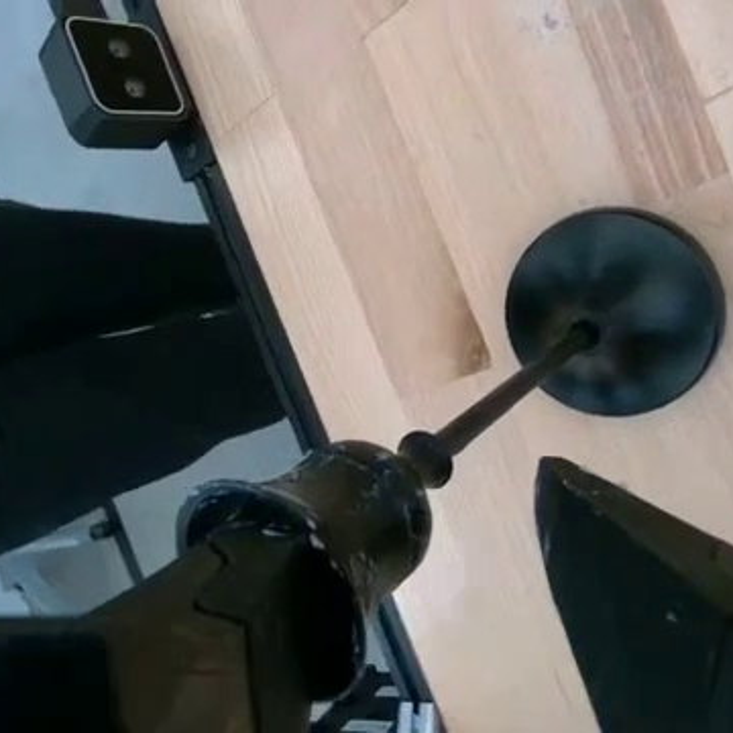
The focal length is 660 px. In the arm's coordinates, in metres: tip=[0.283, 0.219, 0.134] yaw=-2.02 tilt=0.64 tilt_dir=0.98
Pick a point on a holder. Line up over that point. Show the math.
Holder: at (613, 312)
Where the gripper would land: (641, 345)
Error right in the image: about -0.009 m
Error up in the image: about 0.009 m
Image right, in the arm's axes = (cos(yaw), sin(yaw)) = (cos(-2.02), sin(-2.02)) = (-0.434, -0.901)
Image up, in the arm's axes = (-sin(yaw), cos(yaw)) = (0.901, -0.434)
Move = error right * image right + error up * image up = -0.009 * (-0.434, -0.901) + 0.009 * (0.901, -0.434) = (0.012, 0.004) m
Target = tip + move = (0.283, 0.219) + (0.012, 0.004) = (0.295, 0.223) m
Distance to move = sqrt(0.012^2 + 0.004^2) = 0.013 m
Already lined up (within 0.02 m)? 0.013 < 0.02, so yes
